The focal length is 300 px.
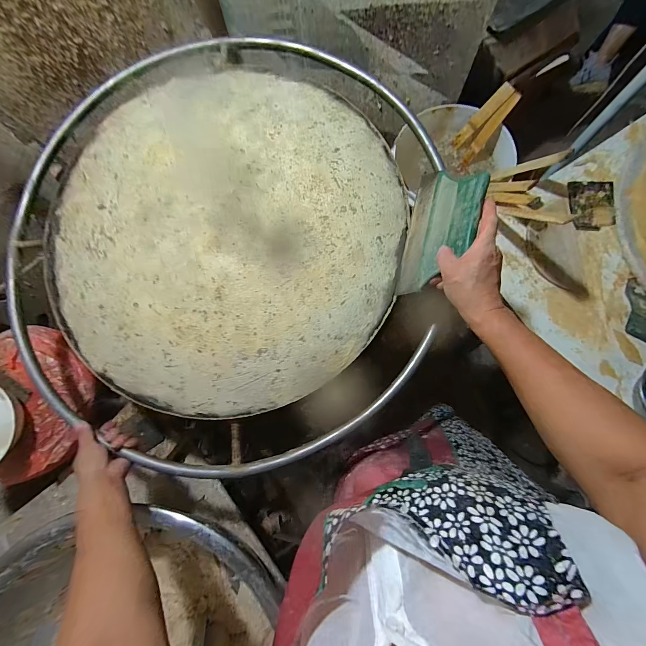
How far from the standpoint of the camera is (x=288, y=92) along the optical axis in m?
0.569

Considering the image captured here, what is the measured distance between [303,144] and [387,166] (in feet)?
0.516

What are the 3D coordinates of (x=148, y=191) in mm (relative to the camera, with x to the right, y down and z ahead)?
(-316, -237, 550)

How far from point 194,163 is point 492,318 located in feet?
1.802

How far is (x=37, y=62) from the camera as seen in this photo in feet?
2.004

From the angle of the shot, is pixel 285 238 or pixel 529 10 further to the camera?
pixel 529 10

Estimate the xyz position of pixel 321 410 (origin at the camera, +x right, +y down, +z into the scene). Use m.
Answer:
(-0.007, 0.292, 1.019)

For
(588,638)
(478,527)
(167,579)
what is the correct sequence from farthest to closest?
1. (167,579)
2. (478,527)
3. (588,638)

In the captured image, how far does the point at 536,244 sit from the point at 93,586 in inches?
35.21

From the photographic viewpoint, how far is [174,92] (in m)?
0.581

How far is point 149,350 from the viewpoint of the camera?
0.505 metres

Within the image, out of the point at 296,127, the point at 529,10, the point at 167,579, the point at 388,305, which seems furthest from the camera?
the point at 529,10

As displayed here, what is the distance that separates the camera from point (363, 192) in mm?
529

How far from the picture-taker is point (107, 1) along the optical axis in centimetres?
60.4

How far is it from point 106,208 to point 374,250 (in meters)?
0.487

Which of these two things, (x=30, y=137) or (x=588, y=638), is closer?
(x=588, y=638)

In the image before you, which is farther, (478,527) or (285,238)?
(285,238)

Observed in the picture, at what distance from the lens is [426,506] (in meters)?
0.239

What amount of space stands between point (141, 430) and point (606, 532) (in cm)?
72.4

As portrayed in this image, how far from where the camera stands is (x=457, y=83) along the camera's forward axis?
77.6 cm

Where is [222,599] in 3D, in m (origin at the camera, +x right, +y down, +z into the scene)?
(-0.201, 0.555, 0.611)

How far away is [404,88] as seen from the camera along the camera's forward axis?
80.6cm

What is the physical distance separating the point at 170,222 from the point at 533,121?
154.5 cm
